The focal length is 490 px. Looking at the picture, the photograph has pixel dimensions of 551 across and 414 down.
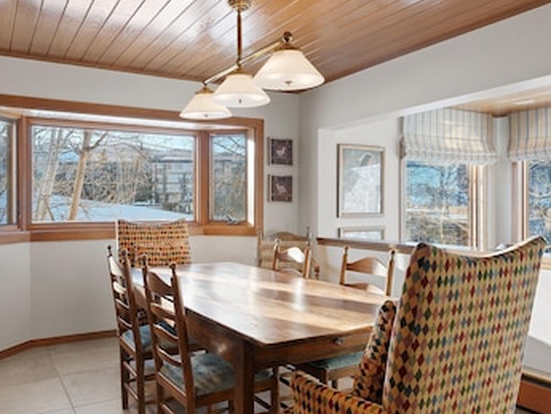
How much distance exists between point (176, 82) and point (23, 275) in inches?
84.3

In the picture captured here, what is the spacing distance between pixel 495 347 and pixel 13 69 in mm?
3944

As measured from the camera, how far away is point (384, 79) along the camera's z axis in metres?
3.99

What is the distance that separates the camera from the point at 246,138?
4998mm

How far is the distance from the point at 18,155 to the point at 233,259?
2.14m

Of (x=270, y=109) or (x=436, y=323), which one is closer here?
(x=436, y=323)

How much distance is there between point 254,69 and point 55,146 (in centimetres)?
194

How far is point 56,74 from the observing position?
403cm

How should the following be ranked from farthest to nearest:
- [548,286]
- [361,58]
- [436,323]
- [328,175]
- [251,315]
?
[328,175]
[361,58]
[548,286]
[251,315]
[436,323]

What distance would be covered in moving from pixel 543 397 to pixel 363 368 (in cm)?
192

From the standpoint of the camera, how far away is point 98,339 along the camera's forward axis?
14.3 feet

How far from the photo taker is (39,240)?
13.7 feet

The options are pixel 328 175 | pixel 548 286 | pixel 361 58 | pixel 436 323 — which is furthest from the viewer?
pixel 328 175

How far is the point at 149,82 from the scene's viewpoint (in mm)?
4412

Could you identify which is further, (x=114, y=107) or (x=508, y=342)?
(x=114, y=107)

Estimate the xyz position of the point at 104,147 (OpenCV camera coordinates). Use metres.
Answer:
(-1.62, -0.56, 4.66)

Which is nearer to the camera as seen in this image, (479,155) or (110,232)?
(110,232)

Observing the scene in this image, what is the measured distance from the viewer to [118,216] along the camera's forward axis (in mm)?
4714

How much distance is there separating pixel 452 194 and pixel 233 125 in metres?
2.57

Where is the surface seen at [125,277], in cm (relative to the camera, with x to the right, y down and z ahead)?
(-74, 35, 241)

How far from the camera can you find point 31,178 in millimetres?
4311

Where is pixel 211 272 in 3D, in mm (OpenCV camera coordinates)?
(-427, 438, 3255)

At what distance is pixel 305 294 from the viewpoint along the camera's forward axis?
2508 mm
